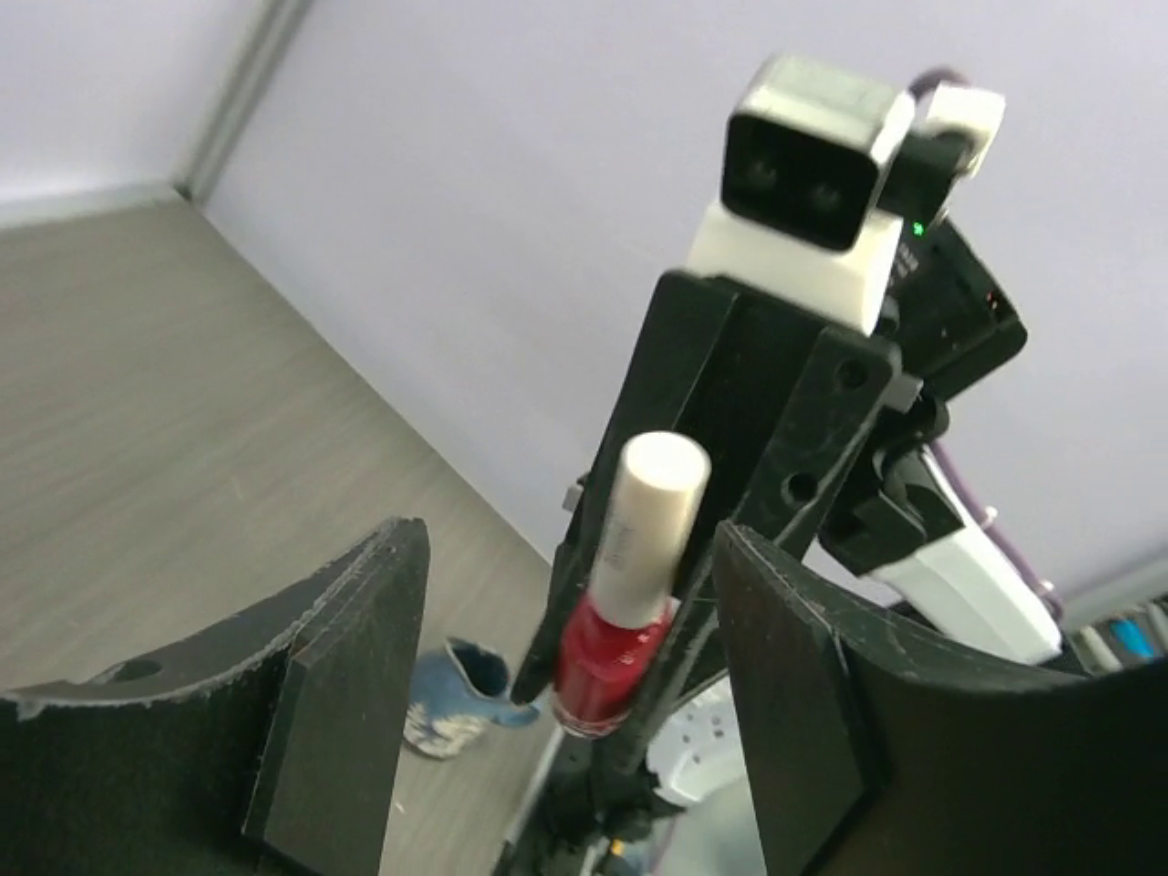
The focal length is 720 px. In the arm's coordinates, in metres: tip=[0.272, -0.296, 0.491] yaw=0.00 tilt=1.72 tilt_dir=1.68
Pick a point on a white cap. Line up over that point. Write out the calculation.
White cap: at (663, 473)
Spot straight below the gripper: (569, 529)
Gap right in the image ≈ -0.002 m
Gap up in the image ≈ -0.010 m, after correcting for the viewing angle (in raw pixels, the point is above the landing spot)
Image right, in the arm's axes = (cos(yaw), sin(yaw)) = (cos(0.00), sin(0.00)) = (1.000, 0.000)
Image up, in the arm's axes = (-sin(yaw), cos(yaw)) = (0.000, 1.000)
Move = gap right · image right + gap up · image up = -0.002 · (1.000, 0.000) + (-0.010) · (0.000, 1.000) = (-0.002, -0.010) m
New position = tip + move = (0.272, -0.296) + (-0.002, -0.010) = (0.270, -0.306) m
Length of the move = √((-0.002)² + (-0.010)²) = 0.010 m
Lined up before moving (within 0.02 m)? 0.010 < 0.02, so yes
